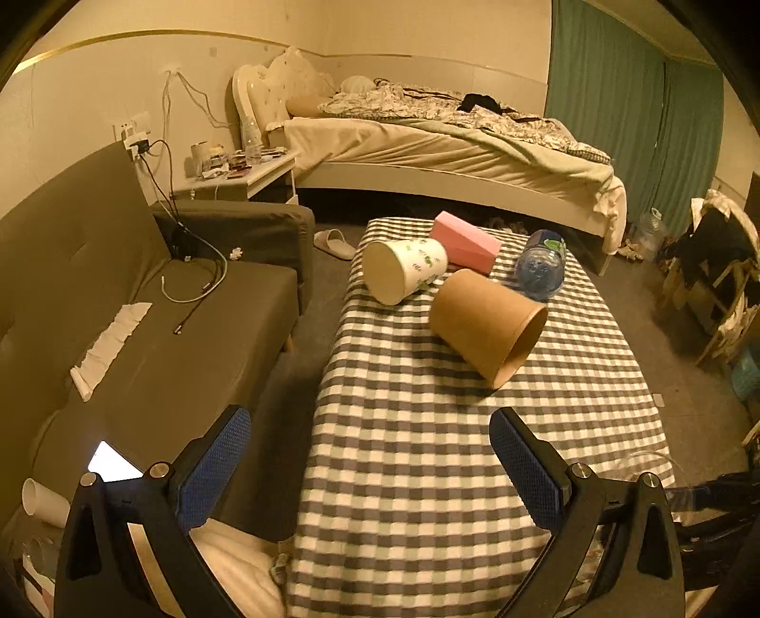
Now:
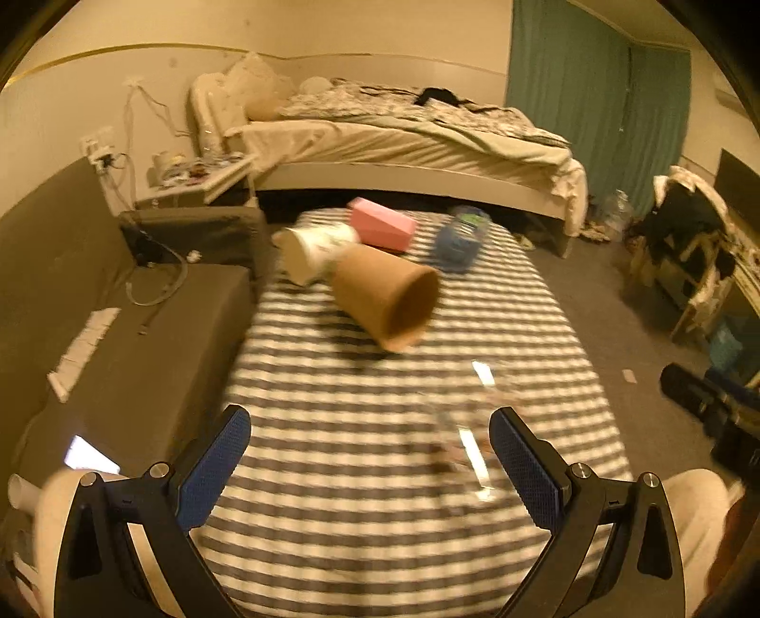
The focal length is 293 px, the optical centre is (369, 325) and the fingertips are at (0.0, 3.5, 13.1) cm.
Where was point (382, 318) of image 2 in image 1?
[492, 354]
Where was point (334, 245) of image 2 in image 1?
[427, 263]
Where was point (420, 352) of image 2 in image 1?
[517, 387]
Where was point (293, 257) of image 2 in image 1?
[379, 272]
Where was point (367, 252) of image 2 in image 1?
[474, 279]
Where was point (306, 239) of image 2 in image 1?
[400, 255]
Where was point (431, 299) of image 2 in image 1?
[537, 335]
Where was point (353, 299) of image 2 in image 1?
[455, 328]
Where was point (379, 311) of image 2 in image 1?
[488, 346]
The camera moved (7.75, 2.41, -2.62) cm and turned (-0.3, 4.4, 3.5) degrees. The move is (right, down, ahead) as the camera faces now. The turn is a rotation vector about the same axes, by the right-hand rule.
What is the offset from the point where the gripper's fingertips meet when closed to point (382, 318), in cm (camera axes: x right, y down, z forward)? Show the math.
Match in image 1: (492, 354)
Lens distortion: too large to triangulate
Depth by eye ≈ 24.7 cm
Right of the camera = (x - centre x) * depth / focal length = (382 - 369) * 24.7 / 293 = 1.1 cm
Down from the camera = (y - centre y) * depth / focal length = (318 - 325) * 24.7 / 293 = -0.6 cm
From the fingertips = (right, down, depth) - fingertips = (1.1, -0.6, 24.7) - (0.0, 3.5, 13.1) = (1.1, -4.1, 11.6) cm
Between the fingers? no
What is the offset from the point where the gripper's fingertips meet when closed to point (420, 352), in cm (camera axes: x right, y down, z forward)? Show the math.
Match in image 1: (517, 387)
Lens distortion: too large to triangulate
Depth by eye ≈ 29.6 cm
Right of the camera ≈ 5.3 cm
Down from the camera ≈ 2.8 cm
From the fingertips = (right, down, depth) - fingertips = (5.3, 2.8, 29.6) - (0.0, 3.5, 13.1) = (5.3, -0.7, 16.5) cm
Between the fingers? no
